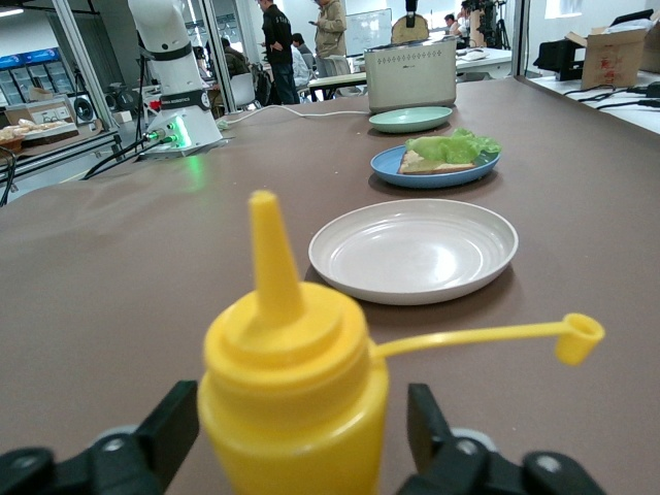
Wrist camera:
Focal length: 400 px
**Question:** What's the z-distance of the yellow squeeze bottle located at 294,402 from the camera, in centimetres? Digits only.
**Answer:** 7.3

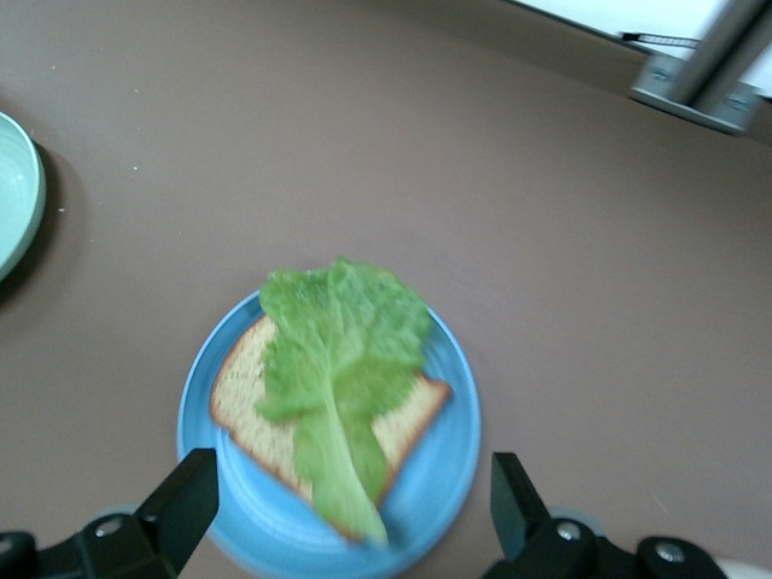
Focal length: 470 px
**Question:** What's the z-distance of the lettuce located at 341,351 from the camera, in centimetres? Digits only.
**Answer:** 28.3

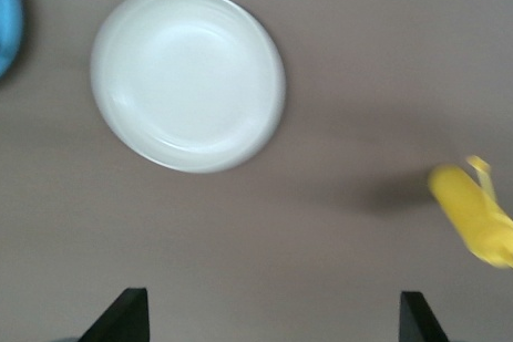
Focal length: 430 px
**Question:** What's the z-distance of the yellow squeeze bottle from the camera, in centimetres? Digits only.
**Answer:** 40.5

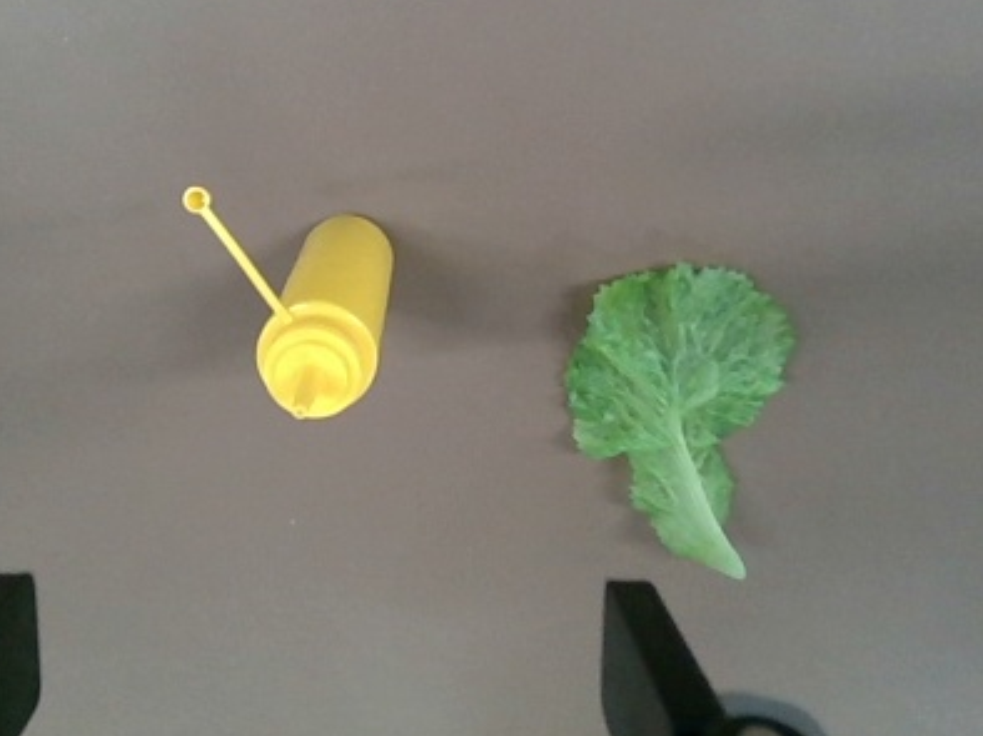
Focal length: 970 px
**Question:** What's the z-distance of the lettuce located at 677,387 from the camera, in centimetres? Digits only.
**Answer:** 49.5

